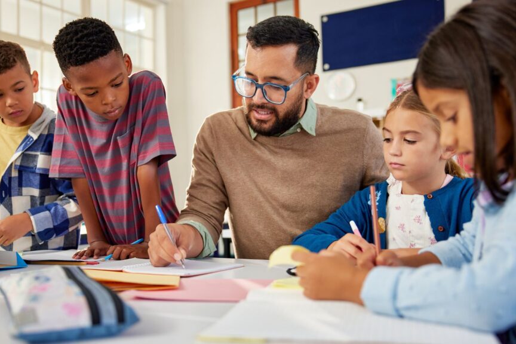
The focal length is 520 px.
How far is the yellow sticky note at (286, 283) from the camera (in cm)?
82.4
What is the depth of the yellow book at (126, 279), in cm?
92.0
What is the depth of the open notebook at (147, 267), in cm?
114.7
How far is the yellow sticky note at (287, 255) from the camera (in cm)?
72.9
